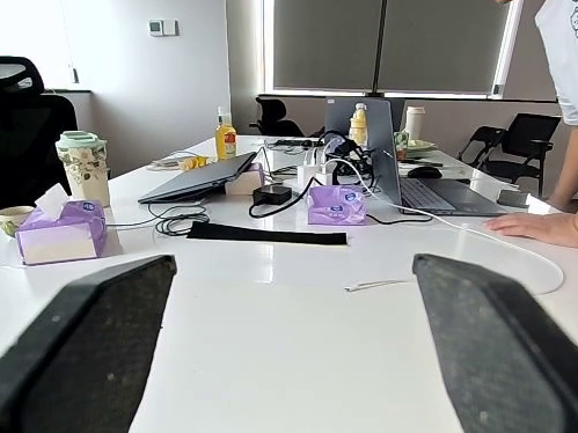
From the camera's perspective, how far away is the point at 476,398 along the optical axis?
66 mm

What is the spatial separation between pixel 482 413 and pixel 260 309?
36.8 centimetres

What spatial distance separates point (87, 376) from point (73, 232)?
1.766ft

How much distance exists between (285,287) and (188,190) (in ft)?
1.386

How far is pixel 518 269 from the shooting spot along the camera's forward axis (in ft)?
1.698

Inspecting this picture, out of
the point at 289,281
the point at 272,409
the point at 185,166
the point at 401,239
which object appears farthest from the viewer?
the point at 185,166

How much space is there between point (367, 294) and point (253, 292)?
150mm

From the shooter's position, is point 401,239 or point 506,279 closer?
point 506,279

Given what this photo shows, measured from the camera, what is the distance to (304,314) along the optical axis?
406 mm

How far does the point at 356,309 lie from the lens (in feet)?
1.357

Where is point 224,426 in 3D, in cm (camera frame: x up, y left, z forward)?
(-16.3, 5.0, 26.4)

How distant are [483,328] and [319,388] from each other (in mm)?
267

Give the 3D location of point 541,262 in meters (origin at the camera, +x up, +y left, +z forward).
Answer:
(-0.073, -0.403, 0.540)

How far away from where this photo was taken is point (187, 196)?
0.826 metres

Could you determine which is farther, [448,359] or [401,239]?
[401,239]

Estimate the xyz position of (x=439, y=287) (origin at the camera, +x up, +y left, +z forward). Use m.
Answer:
(-0.018, -0.037, 0.084)

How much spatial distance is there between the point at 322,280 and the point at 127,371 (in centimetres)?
41.9

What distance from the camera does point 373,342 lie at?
1.169 ft

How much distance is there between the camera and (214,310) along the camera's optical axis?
0.415 m

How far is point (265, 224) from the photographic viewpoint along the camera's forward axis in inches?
27.48

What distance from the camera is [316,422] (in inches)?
10.46

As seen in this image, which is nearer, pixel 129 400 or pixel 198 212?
pixel 129 400

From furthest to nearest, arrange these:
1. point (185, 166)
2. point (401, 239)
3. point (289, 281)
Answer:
point (185, 166)
point (401, 239)
point (289, 281)
